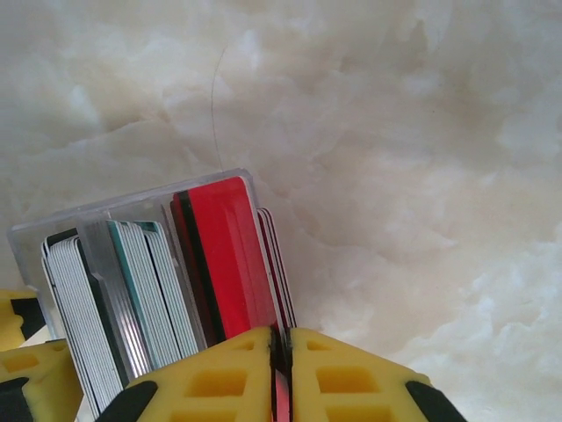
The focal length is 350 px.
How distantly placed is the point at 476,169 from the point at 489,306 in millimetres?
68

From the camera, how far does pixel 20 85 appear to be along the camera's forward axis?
0.552 ft

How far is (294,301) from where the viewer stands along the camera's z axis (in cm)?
17.5

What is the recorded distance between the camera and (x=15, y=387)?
0.11 metres

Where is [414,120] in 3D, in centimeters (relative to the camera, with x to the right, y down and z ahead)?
(6.1, -4.3, 15.8)

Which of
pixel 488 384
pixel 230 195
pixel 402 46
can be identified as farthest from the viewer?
pixel 488 384

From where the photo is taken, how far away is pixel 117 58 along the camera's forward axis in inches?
6.43

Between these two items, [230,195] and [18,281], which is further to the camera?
[18,281]

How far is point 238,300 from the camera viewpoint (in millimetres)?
108

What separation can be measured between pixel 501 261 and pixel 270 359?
142 mm

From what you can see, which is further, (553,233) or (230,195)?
(553,233)

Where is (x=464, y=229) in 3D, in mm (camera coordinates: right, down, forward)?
(88, 7, 164)

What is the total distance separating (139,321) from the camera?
4.59 inches

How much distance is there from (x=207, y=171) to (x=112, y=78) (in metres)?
0.06

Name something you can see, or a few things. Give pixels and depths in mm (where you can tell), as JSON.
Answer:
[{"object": "red plastic credit card", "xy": [224, 255], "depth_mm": 108}, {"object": "clear plastic box", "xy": [132, 215]}]

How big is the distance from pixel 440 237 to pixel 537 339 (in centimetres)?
7.2

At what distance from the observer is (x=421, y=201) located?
0.16 meters

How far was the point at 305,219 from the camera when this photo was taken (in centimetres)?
16.8
